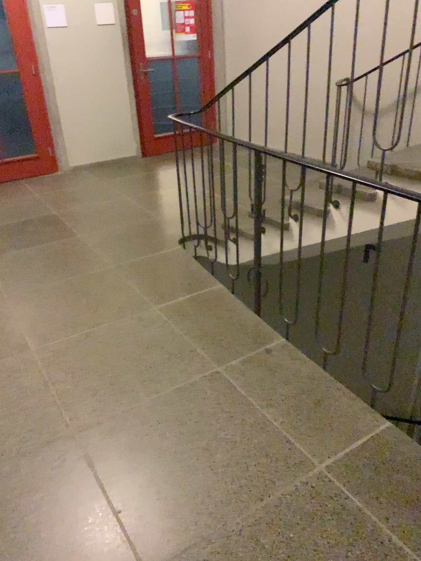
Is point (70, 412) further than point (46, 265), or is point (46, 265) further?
point (46, 265)

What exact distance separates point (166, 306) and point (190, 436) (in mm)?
1010

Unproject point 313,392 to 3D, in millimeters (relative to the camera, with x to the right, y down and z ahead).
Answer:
(448, 508, 2016)

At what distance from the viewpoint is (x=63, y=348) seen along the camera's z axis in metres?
2.39

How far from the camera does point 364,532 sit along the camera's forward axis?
1.46 meters

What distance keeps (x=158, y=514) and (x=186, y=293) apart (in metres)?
1.47

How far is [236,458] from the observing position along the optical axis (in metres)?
1.73

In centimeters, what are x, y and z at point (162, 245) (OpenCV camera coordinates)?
(-35, -22, 349)

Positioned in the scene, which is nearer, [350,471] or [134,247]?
[350,471]

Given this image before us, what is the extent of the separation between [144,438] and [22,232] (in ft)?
8.59

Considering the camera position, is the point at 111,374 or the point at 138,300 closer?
the point at 111,374

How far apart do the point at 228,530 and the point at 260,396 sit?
63cm

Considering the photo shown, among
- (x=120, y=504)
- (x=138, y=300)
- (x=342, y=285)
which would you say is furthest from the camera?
(x=138, y=300)

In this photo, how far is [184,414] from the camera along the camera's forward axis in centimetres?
194

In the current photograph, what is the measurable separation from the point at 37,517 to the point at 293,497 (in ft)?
2.80

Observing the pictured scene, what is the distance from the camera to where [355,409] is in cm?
191

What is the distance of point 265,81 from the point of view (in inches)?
108

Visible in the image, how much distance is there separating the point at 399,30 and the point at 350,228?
2.49 meters

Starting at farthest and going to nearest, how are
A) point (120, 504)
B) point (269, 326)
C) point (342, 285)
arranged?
point (269, 326)
point (342, 285)
point (120, 504)

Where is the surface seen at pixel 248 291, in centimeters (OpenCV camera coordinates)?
(23, 10, 281)

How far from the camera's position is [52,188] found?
494 centimetres

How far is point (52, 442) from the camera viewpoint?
1825 millimetres

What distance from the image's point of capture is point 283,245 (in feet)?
8.69
